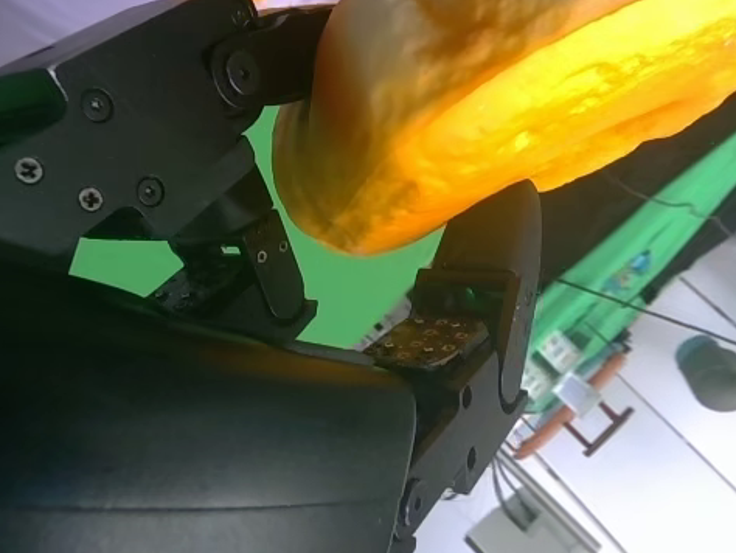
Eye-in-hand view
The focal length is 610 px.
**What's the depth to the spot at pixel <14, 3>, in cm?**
20.4

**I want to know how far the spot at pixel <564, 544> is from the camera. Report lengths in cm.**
126.2

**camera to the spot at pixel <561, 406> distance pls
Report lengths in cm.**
92.1

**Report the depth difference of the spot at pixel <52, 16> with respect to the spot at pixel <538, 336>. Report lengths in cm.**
-67.0

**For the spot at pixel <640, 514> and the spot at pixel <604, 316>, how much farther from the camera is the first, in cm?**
57.0

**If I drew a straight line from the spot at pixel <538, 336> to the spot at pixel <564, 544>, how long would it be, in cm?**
62.9

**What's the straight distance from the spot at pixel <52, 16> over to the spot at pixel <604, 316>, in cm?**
103.3

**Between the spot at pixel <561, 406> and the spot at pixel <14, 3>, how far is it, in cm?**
87.8

